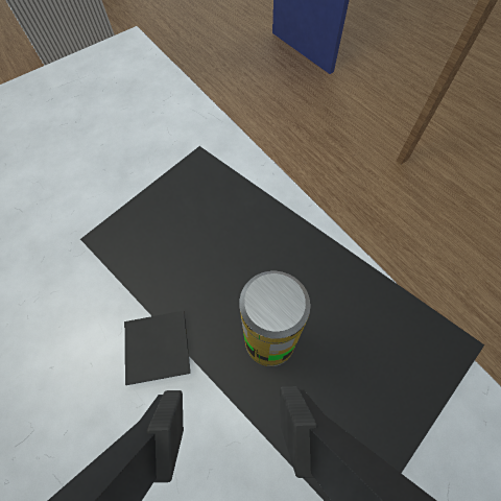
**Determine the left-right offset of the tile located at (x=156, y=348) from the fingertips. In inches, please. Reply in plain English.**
Probably 3.2 inches left.

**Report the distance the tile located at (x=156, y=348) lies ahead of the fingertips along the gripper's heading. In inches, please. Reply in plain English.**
10.0 inches from the fingertips.

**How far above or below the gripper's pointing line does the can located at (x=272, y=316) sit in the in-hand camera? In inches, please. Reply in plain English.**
Around 0.3 inches up, I think.

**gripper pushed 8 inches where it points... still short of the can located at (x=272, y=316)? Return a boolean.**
False

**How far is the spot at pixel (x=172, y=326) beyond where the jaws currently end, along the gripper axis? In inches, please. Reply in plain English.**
The spot at pixel (x=172, y=326) is 10.4 inches ahead.

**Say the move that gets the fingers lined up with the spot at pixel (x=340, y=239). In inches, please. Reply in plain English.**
5.6 inches right and 2.7 inches up, then it's aligned.

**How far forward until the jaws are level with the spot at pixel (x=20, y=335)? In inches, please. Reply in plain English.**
The spot at pixel (x=20, y=335): 11.0 inches.

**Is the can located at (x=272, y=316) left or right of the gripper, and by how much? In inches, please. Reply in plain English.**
1.3 inches right or so.

